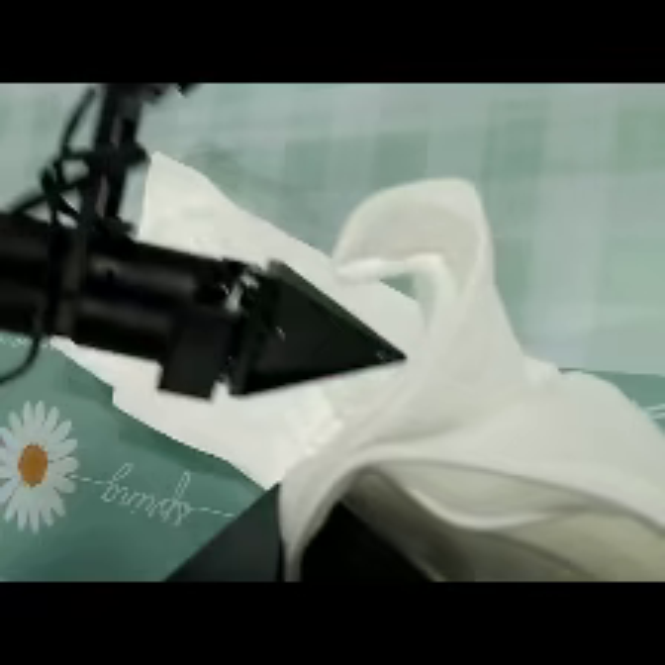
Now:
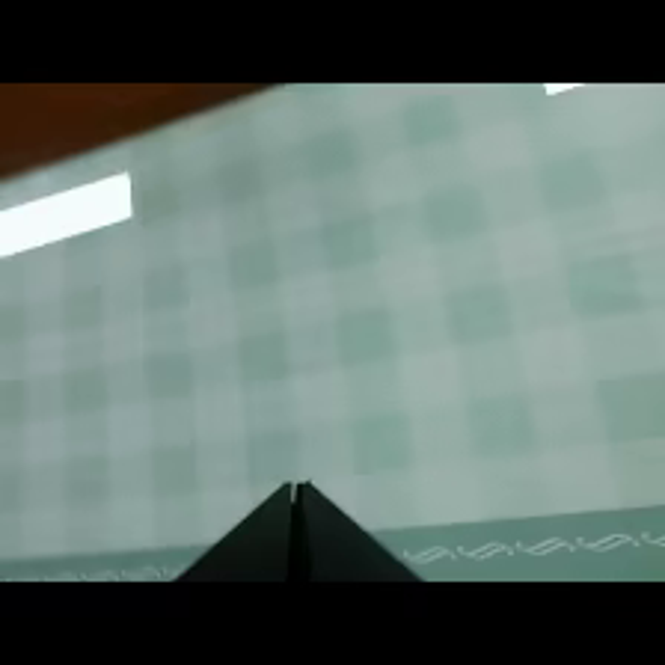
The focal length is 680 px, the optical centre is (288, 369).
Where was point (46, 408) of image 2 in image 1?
[258, 148]
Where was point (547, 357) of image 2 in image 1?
out of view
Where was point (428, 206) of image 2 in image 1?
out of view
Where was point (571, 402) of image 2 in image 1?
out of view
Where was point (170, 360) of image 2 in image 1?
[409, 119]
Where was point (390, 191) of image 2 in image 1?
out of view
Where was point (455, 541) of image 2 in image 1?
out of view
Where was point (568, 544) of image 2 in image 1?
out of view
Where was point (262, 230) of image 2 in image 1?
out of view
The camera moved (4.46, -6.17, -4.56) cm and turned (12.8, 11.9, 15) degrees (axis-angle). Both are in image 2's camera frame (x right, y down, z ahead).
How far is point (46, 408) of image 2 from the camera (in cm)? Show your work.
Match in image 1: (258, 148)
Lens distortion: small
Without the rotation = (258, 148) rotated by (-12.8, -11.9, -15) degrees = (82, 334)
Disparity in y = 334 - 408 = -74 px
Pixels from centre = 334 - 369 = -35 px
Depth = (focal length · move down - pixels from centre · move ahead) / disparity = (680 · (-6.17) - (-35) · (-4.56)) / (-74) = (-4195.6 - 159.6) / (-74) = -4355.2 / (-74) = 58.9 cm
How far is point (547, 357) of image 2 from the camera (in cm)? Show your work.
Match in image 1: out of view, so can't triangulate
Depth by eye ≈ 44.6 cm
